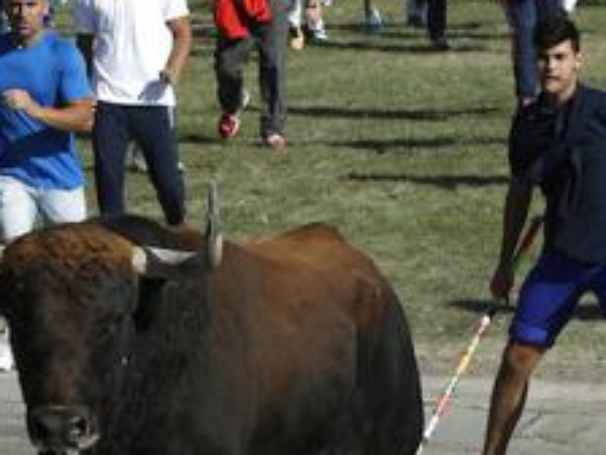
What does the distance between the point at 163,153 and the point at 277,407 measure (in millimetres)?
7035

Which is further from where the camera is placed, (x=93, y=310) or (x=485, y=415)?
(x=485, y=415)

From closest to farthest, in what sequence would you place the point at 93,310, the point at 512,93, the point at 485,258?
the point at 93,310, the point at 485,258, the point at 512,93

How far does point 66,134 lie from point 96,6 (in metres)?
1.57

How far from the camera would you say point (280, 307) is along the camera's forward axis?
8.80m

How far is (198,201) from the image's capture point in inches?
748

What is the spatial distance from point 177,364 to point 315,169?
38.8 feet

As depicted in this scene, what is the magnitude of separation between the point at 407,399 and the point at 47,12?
5.47 metres

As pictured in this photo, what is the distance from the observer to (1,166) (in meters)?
14.4

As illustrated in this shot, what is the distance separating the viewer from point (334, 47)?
26.7m

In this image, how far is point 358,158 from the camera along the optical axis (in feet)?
66.7

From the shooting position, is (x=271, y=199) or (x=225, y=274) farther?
(x=271, y=199)

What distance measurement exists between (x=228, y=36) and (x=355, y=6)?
33.7ft

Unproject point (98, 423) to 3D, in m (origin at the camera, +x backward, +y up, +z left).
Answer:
(-7.75, -0.49, 0.51)

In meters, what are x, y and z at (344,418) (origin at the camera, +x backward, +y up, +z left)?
(-9.05, -0.56, -0.12)

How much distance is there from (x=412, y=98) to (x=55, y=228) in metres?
15.3

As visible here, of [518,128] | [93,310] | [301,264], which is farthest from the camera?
[518,128]

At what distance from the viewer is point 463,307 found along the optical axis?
15812mm

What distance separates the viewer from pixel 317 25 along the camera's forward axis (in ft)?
86.4

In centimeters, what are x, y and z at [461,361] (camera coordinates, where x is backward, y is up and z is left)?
(-1350, -58, -69)

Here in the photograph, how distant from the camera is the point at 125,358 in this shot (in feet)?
25.8

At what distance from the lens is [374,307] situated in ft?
30.6

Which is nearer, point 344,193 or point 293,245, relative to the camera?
point 293,245
